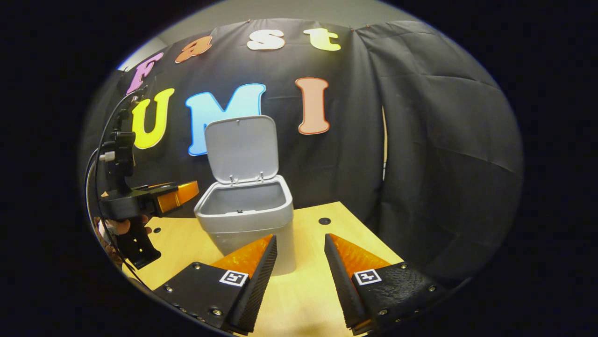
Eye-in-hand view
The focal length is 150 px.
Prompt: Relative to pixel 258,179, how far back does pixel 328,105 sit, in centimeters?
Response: About 18.3 cm.

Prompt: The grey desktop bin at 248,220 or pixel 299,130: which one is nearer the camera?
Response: The grey desktop bin at 248,220.

